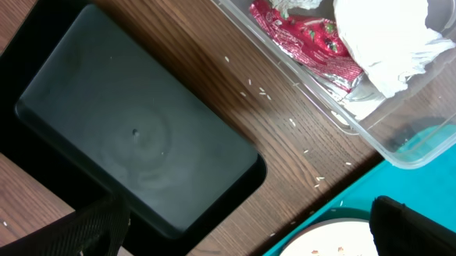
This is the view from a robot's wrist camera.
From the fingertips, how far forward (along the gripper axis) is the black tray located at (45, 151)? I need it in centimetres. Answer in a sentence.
The approach depth from the fingertips to the black tray located at (45, 151) is about 17.7 centimetres.
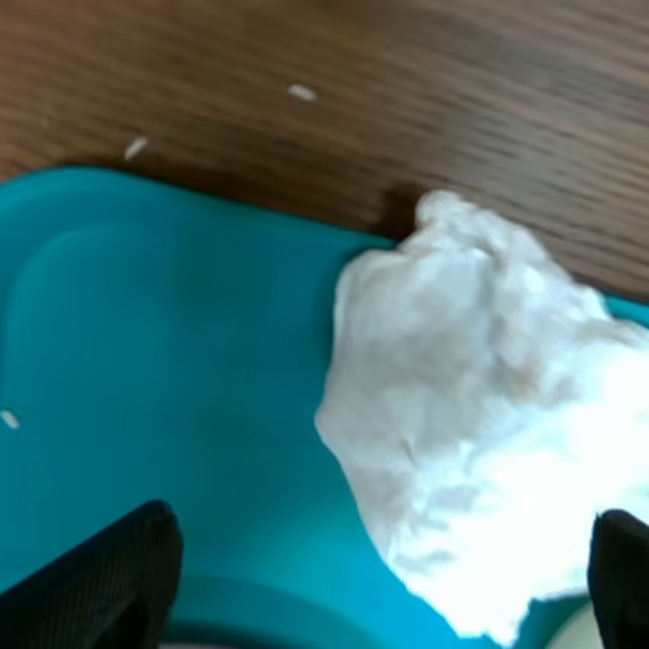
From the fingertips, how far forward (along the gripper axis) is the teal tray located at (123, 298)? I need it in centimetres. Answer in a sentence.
The approach depth from the fingertips to the teal tray located at (123, 298) is about 7.7 centimetres.
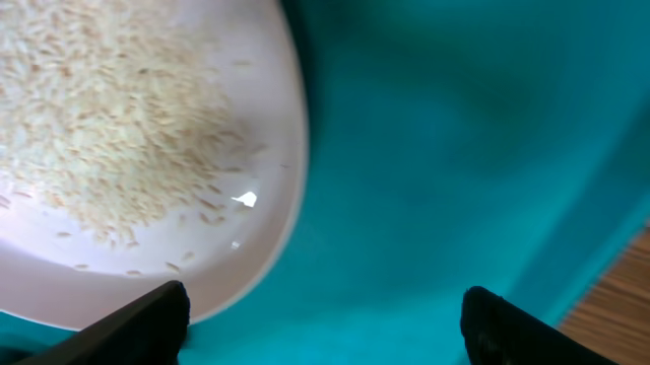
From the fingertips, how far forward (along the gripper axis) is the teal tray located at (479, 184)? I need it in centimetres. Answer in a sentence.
The approach depth from the fingertips to the teal tray located at (479, 184) is about 4.2 centimetres.
